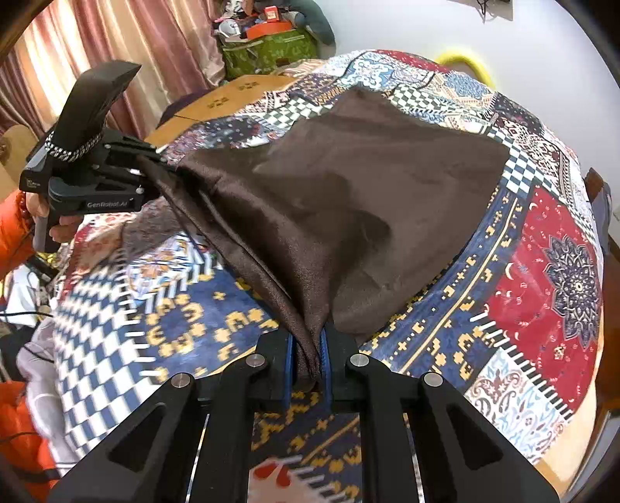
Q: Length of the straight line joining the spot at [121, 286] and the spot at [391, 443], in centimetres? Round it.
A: Roughly 20 cm.
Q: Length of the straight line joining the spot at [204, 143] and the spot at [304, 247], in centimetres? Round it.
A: Roughly 36 cm.
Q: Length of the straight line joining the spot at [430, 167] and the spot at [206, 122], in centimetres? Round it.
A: Roughly 43 cm.
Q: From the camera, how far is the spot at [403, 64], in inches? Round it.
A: The depth is 18 in.
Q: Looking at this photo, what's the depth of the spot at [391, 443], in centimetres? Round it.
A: Depth: 4 cm.
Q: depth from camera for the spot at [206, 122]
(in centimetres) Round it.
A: Estimated at 40 cm.
